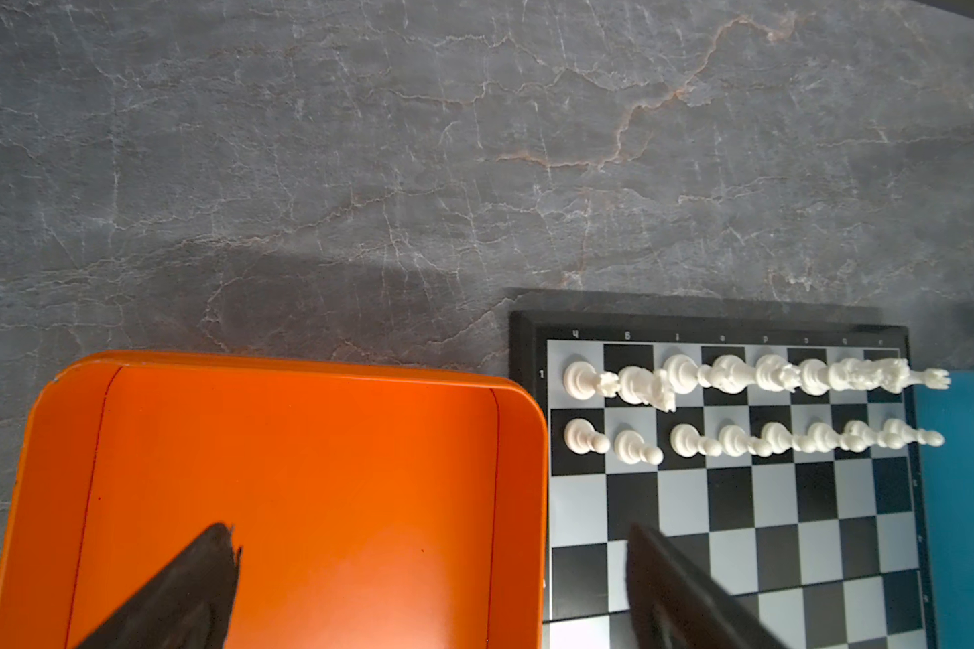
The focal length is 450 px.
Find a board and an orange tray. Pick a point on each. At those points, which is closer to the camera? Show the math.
Board: pixel (801, 530), depth ≈ 26.0 cm
Orange tray: pixel (372, 474), depth ≈ 21.8 cm
Comparison: 21.8 < 26.0
Closer to the camera: orange tray
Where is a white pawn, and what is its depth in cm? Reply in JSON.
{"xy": [582, 438], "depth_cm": 22.2}
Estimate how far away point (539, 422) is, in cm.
18.4
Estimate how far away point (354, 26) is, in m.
0.243
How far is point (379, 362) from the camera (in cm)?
22.8
